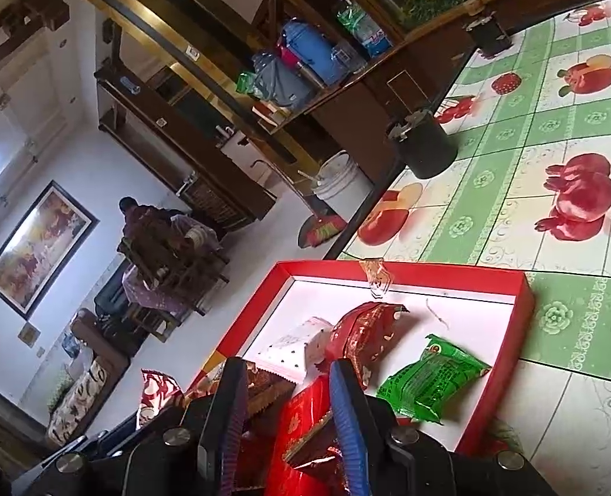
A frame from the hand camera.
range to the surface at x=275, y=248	2.934m.
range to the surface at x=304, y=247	2.471m.
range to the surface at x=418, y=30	1.148m.
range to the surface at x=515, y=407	0.143m.
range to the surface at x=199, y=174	3.816m.
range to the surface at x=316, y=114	1.695m.
